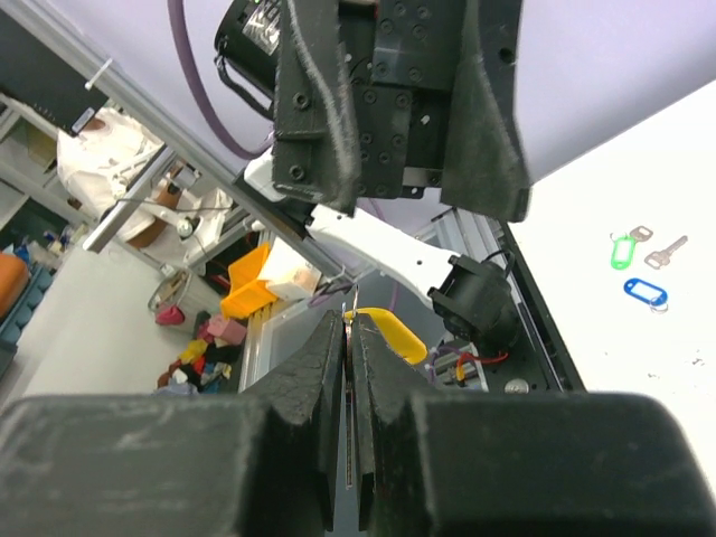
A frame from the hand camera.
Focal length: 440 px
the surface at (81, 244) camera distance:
250.8 cm.
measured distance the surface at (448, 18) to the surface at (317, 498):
19.8 cm.
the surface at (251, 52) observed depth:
25.6 cm.
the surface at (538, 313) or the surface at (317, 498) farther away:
The surface at (538, 313).
